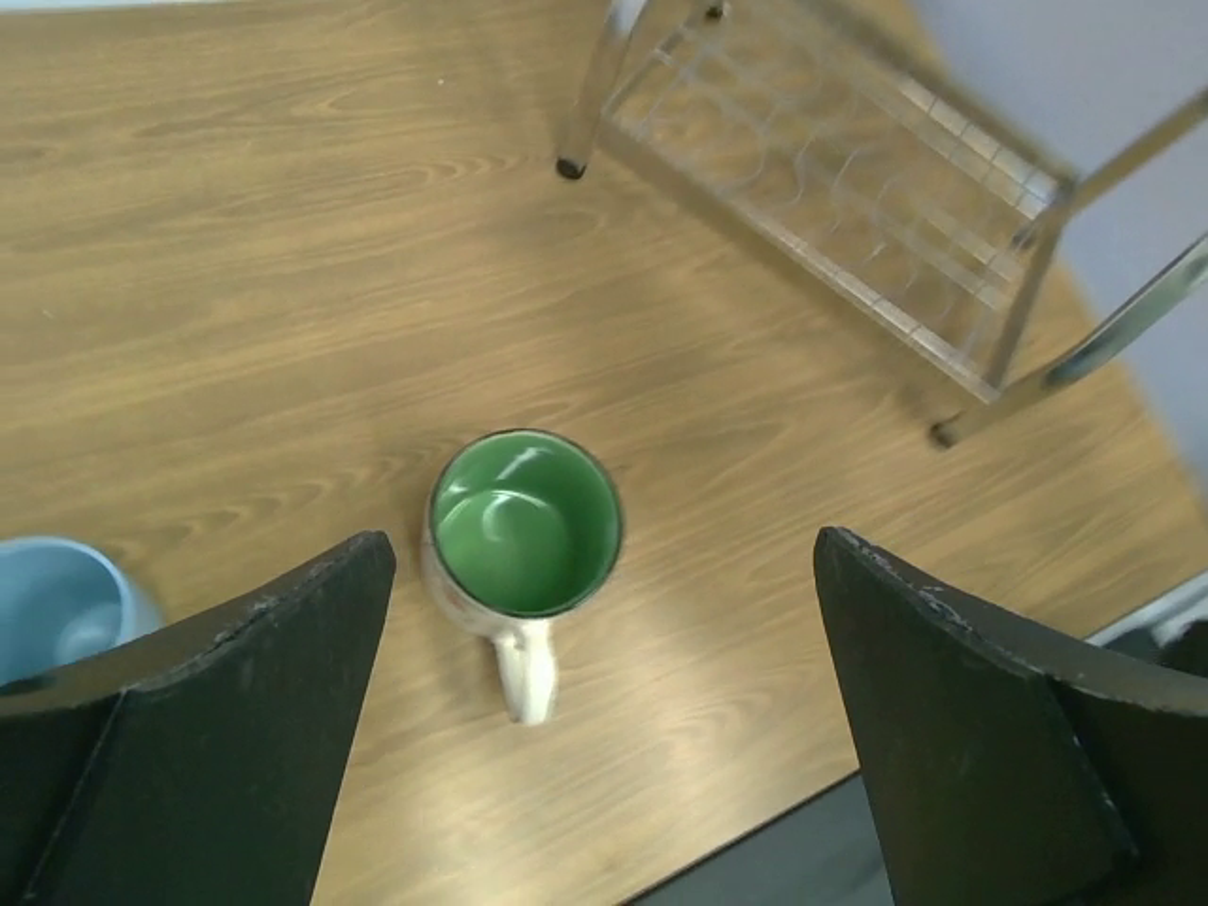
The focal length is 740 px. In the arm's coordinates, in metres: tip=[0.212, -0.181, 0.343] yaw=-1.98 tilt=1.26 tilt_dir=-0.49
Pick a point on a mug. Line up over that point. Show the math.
Mug: pixel (521, 518)
Where the gripper would land: (467, 670)
Offset right in the picture: about 0.028 m
Offset up in the picture: about 0.095 m
Picture right, in the arm's axes = (cos(yaw), sin(yaw)) = (cos(-1.98), sin(-1.98)) = (-0.398, -0.917)
Picture up, in the arm's axes = (-sin(yaw), cos(yaw)) = (0.917, -0.398)
Move = offset right * picture right + offset up * picture up = 0.028 * (-0.398, -0.917) + 0.095 * (0.917, -0.398) = (0.076, -0.063) m
Goal = tip + move = (0.212, -0.181) + (0.076, -0.063) = (0.288, -0.244) m
Distance to move = sqrt(0.076^2 + (-0.063)^2) = 0.099 m
Lined up before the move (within 0.02 m)? 0.099 >= 0.02, so no
